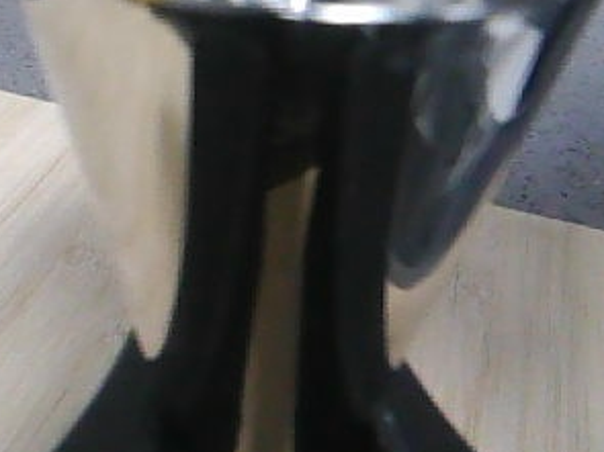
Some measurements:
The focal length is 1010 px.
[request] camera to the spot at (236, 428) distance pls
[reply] approximately 83 mm
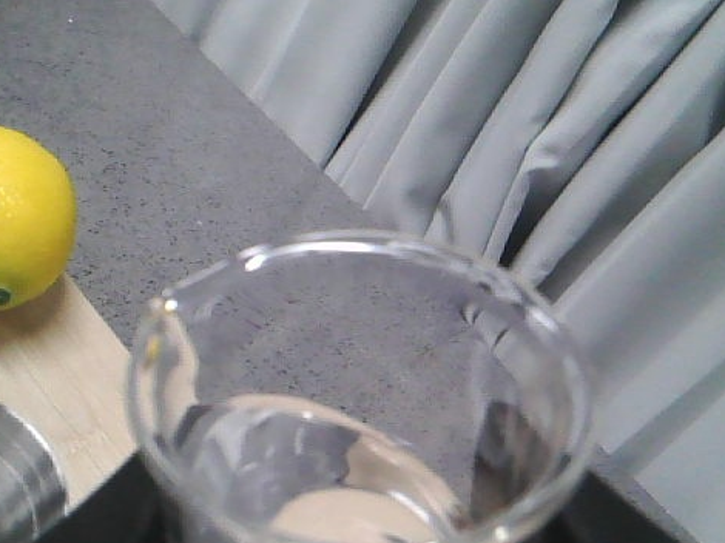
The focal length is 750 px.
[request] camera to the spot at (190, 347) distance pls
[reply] approximately 91 mm
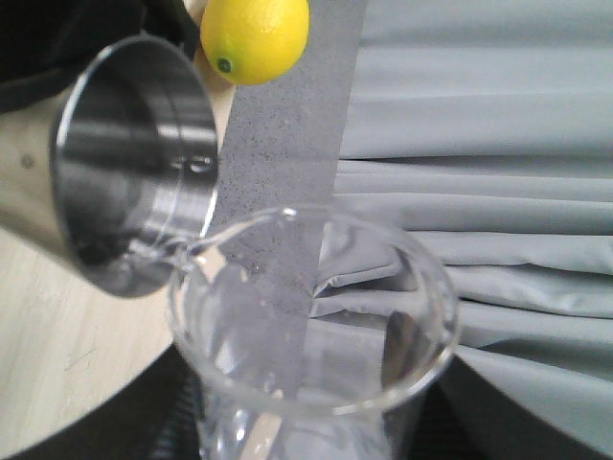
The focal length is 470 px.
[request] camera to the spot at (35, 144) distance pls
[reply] approximately 107 mm
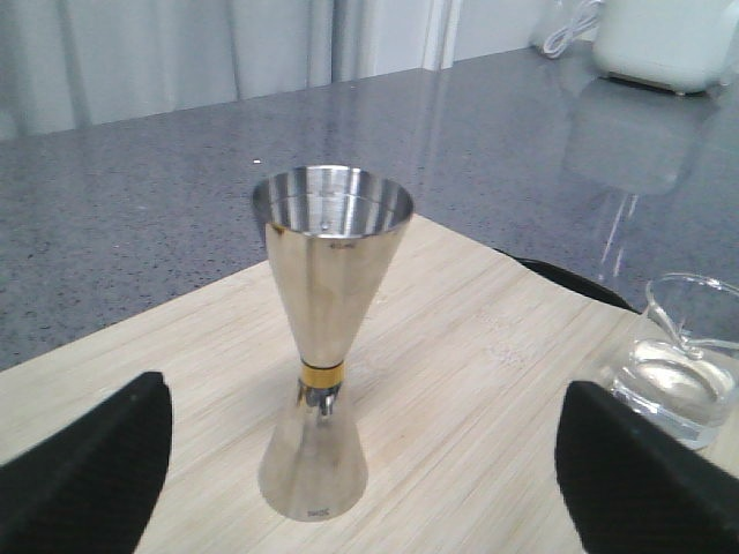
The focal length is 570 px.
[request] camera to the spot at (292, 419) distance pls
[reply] approximately 198 mm
